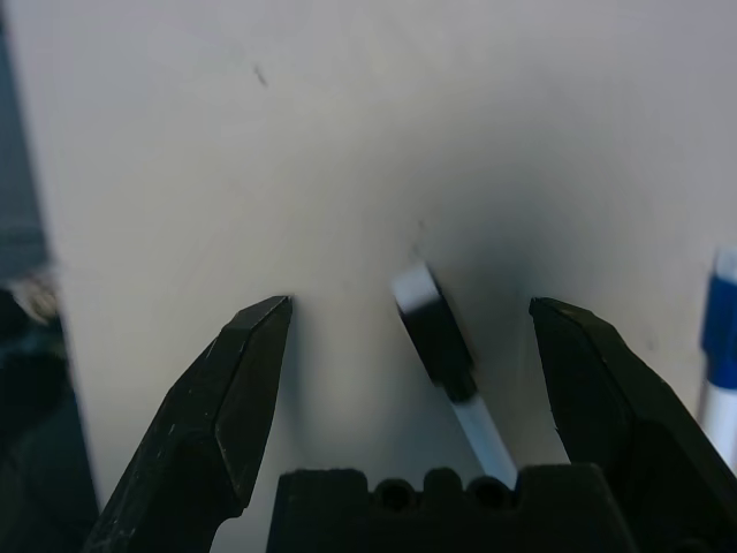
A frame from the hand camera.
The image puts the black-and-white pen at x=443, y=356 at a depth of 5.2 in.
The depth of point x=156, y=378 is 5.6 in.
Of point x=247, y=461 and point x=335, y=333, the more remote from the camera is point x=335, y=333.
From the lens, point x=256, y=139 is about 4.5 in away.
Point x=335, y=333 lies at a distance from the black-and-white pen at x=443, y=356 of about 1.3 in.
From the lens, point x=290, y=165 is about 4.6 in away.
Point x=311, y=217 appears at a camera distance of 4.7 in.
